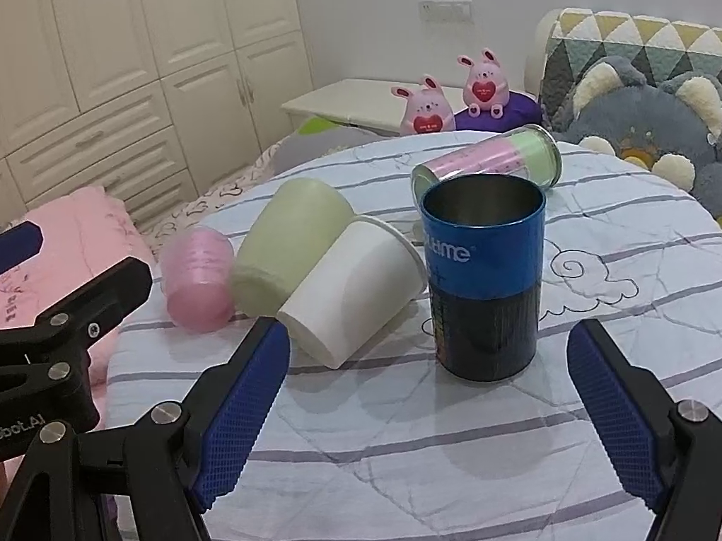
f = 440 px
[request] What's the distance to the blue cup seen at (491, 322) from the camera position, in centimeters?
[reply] 22.2 cm.
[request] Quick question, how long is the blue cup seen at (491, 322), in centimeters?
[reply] 12.2 cm.
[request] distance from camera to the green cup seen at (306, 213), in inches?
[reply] 12.7 in.
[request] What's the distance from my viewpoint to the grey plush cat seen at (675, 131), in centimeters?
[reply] 78.6 cm.
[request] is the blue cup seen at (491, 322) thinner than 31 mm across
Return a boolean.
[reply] False
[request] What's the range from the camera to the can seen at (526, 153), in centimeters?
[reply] 38.9 cm.
